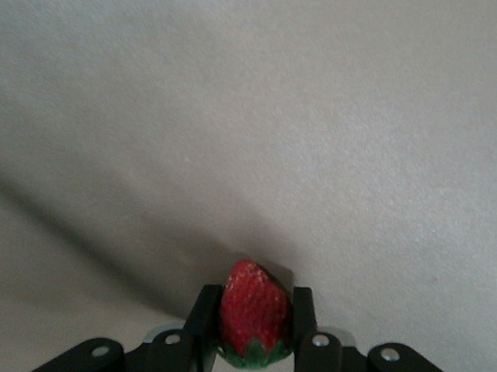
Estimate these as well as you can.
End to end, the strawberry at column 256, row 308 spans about 4 centimeters.
